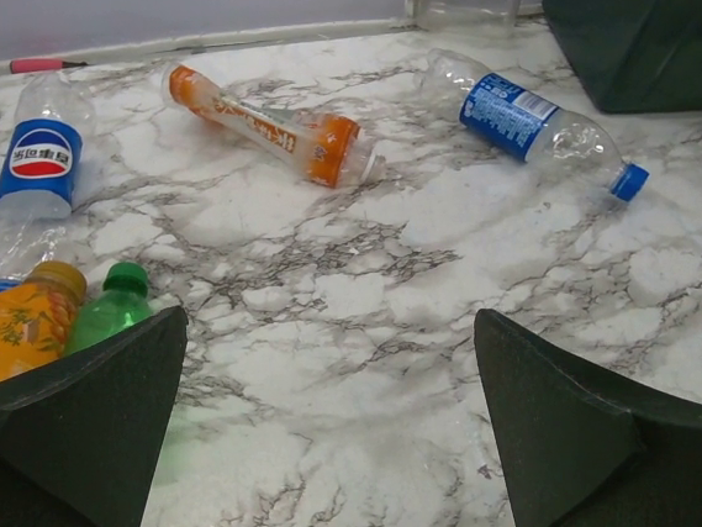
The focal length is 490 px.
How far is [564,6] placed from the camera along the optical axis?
1.754 feet

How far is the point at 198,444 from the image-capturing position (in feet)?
1.085

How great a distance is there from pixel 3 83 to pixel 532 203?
1.903 ft

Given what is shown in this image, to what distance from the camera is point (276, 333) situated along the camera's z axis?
0.374 metres

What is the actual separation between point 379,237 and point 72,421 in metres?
0.346

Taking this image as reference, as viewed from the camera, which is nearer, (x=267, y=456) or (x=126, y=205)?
(x=267, y=456)

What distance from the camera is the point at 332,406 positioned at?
345 mm

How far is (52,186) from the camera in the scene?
0.395m

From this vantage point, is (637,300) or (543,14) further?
(543,14)

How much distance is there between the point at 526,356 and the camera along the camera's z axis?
10.5 centimetres

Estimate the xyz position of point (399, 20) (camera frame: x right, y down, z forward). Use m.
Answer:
(0.060, -0.301, 0.593)

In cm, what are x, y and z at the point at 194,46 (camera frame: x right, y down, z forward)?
(-18.9, -26.3, 57.9)

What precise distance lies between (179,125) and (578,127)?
0.384 meters

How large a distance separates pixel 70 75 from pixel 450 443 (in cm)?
55.1

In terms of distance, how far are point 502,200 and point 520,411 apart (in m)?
0.362

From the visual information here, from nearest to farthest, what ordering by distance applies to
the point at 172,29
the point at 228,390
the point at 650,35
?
the point at 228,390, the point at 650,35, the point at 172,29

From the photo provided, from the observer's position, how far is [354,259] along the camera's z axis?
1.346ft

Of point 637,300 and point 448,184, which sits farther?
point 448,184

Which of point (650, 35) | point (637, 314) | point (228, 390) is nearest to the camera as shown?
point (228, 390)

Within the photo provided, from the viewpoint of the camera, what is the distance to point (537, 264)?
40.8 cm

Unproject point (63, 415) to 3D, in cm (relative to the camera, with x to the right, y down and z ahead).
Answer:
(-5.2, 2.7, 8.7)

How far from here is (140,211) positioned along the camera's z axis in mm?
436

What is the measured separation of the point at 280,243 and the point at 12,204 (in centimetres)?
22.0
